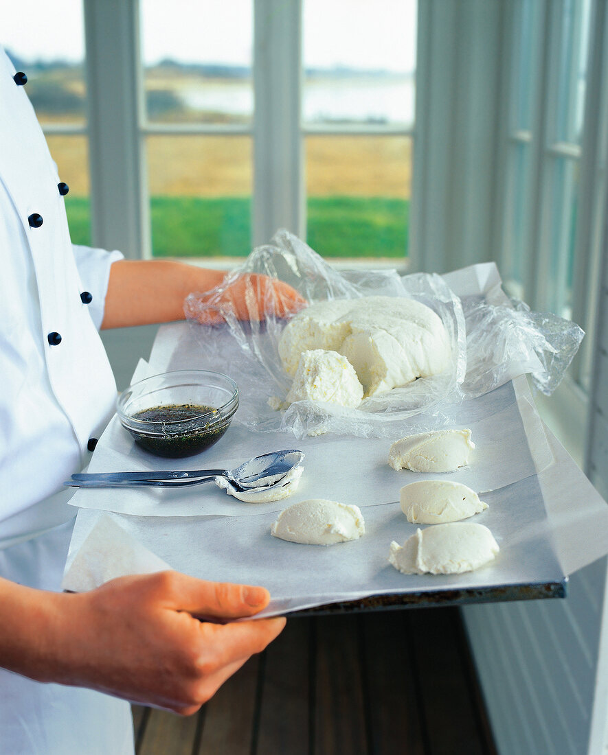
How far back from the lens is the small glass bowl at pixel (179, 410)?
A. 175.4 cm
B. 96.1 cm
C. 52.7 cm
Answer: B
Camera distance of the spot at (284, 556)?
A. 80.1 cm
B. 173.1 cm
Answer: A
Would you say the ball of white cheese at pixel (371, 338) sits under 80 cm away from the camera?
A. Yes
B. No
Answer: B
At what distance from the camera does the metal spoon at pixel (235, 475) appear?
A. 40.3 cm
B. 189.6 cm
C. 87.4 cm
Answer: C
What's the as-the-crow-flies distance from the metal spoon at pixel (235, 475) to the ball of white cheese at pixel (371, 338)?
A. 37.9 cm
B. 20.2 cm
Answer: B
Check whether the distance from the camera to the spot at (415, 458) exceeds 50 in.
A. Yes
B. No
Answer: B
